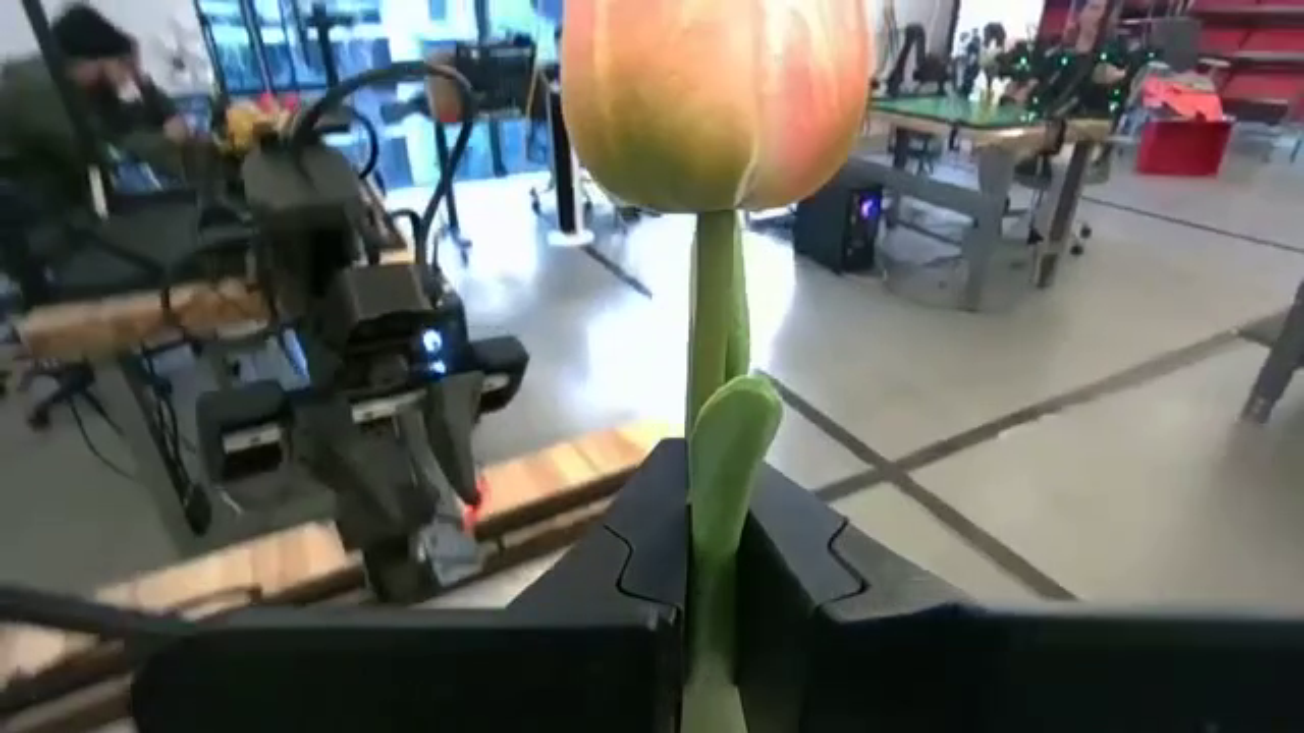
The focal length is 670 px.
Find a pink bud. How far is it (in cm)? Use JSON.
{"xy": [714, 84], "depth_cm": 7.7}
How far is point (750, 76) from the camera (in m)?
0.077
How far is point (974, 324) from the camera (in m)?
2.923
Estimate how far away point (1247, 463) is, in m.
2.098
